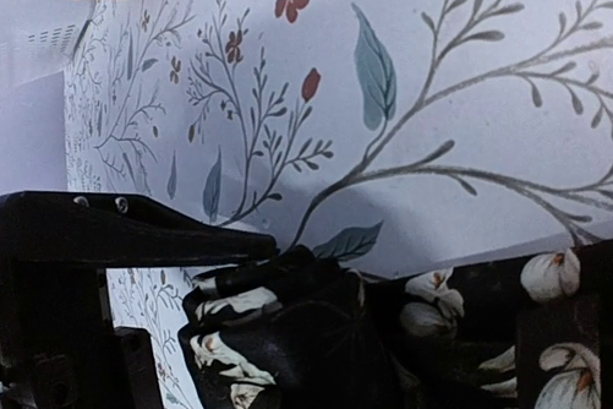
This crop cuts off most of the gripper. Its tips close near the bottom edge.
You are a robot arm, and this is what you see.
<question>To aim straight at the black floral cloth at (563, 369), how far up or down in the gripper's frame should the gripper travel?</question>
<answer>Up 3.9 centimetres.</answer>
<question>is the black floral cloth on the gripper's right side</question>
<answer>Yes.</answer>
